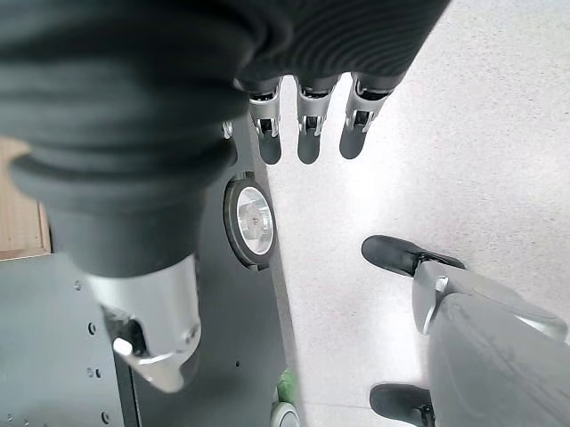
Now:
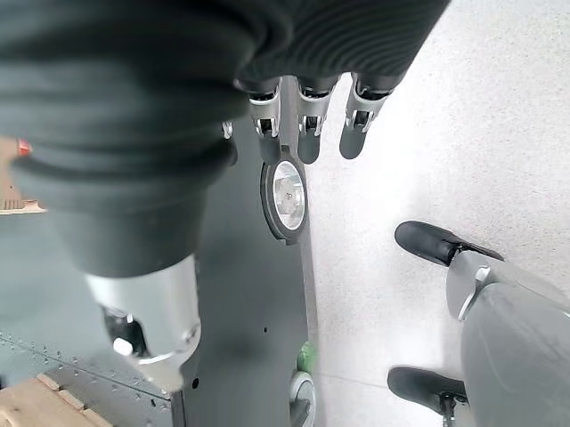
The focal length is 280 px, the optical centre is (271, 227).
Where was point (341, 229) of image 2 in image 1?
[310, 249]
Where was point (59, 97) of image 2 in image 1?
on the gripper
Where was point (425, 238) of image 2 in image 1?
[389, 251]
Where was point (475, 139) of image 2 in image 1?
[424, 154]
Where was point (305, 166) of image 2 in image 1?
[272, 189]
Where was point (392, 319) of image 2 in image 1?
[368, 336]
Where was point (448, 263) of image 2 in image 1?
[412, 274]
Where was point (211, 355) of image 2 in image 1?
[178, 400]
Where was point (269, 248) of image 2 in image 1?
[237, 275]
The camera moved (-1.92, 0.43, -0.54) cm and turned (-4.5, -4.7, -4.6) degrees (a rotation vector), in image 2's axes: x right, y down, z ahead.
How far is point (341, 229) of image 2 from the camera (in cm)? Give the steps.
In image 1: (310, 249)
Lens distortion: small
With the camera's turn undone = (310, 249) rotated by (4.5, 4.7, 4.6) degrees = (333, 231)
Shift in x = 333 - 341 = -8 px, too small to triangulate
Estimated depth ≈ 62.8 cm
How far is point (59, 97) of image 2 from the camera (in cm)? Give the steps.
In image 1: it moves with the camera, so can't triangulate
Estimated depth ≈ 4.5 cm
